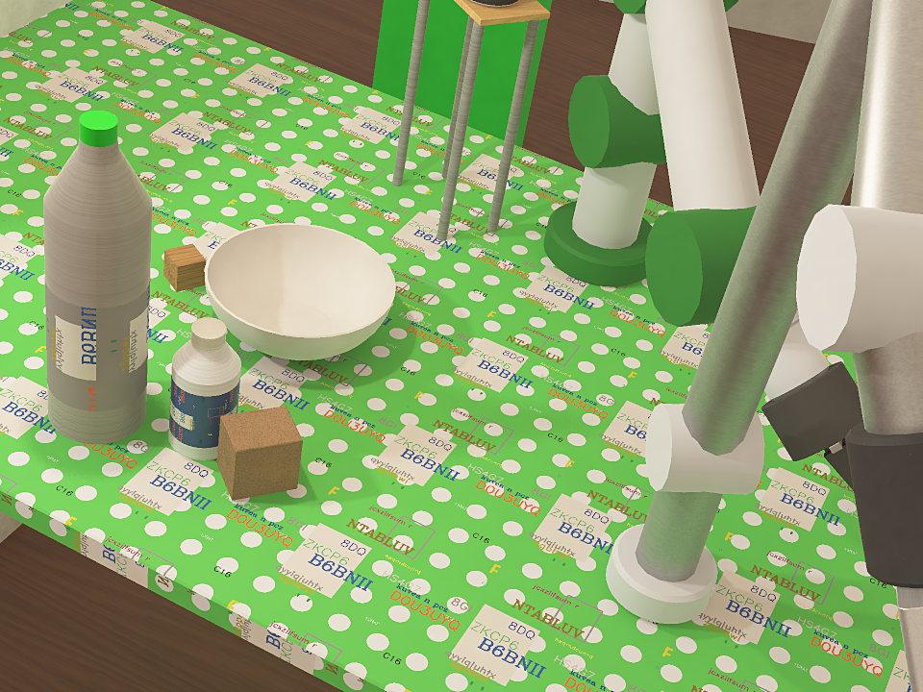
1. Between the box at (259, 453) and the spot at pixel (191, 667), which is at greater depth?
The spot at pixel (191, 667).
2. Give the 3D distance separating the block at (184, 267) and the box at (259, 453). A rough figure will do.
1 foot.
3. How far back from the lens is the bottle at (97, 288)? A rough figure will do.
4 feet.
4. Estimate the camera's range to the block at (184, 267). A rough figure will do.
5 feet.
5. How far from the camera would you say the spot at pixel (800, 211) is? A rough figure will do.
3 feet.
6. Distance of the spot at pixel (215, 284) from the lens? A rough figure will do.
5 feet.
